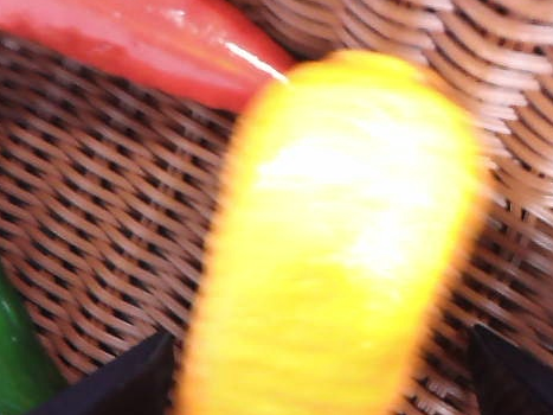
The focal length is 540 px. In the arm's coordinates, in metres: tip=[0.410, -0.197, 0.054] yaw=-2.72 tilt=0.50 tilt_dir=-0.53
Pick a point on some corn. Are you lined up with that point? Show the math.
Corn: pixel (330, 285)
Spot straight below the gripper: (327, 342)
Gap right in the picture ~ 0.011 m
Gap up in the picture ~ 0.016 m
Picture right, in the arm's axes = (cos(yaw), sin(yaw)) = (cos(-2.72), sin(-2.72)) = (-0.912, -0.409)
Picture up, in the arm's axes = (-sin(yaw), cos(yaw)) = (0.409, -0.912)
Move = gap right * picture right + gap up * picture up = 0.011 * (-0.912, -0.409) + 0.016 * (0.409, -0.912) = (-0.003, -0.019) m
New position = tip + move = (0.410, -0.197) + (-0.003, -0.019) = (0.407, -0.216) m
Distance to move = sqrt((-0.003)**2 + (-0.019)**2) = 0.019 m
Lined up (within 0.02 m)? 0.019 < 0.02, so yes
